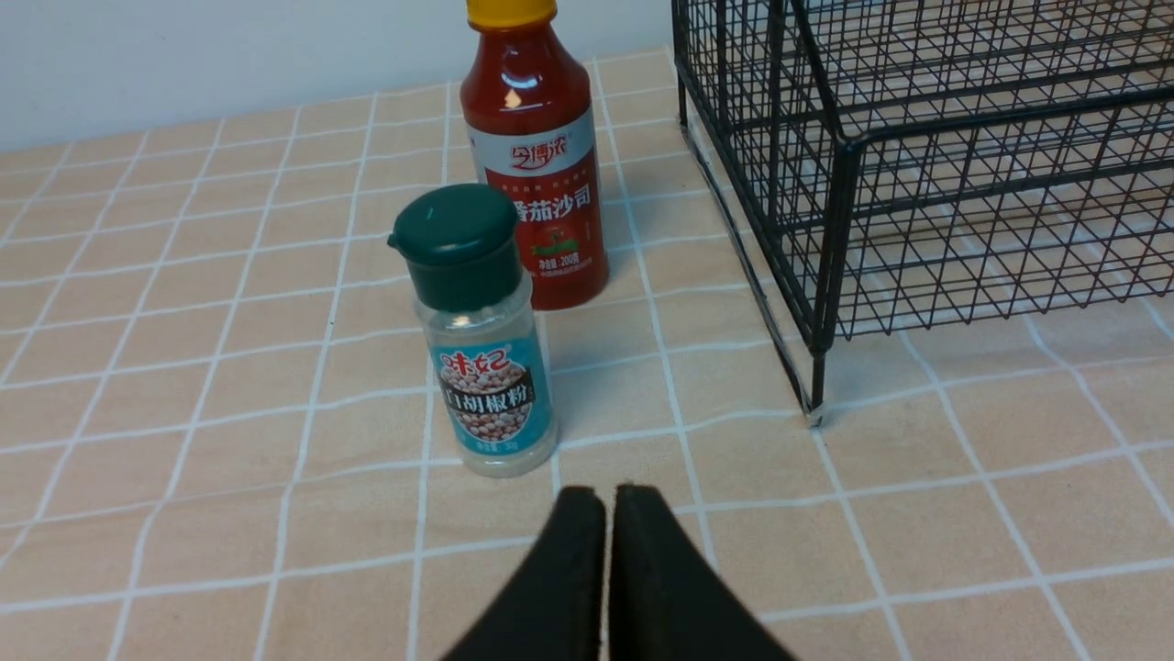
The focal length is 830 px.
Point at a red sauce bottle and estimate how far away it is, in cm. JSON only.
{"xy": [537, 173], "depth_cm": 31.9}
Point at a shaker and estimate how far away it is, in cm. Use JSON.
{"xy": [482, 339], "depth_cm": 25.3}
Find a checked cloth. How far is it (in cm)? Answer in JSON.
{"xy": [183, 366], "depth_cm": 36.1}
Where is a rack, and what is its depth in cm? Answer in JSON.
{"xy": [833, 266], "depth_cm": 24.4}
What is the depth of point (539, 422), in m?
0.291
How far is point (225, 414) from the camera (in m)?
0.337
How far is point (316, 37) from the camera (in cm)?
52.6
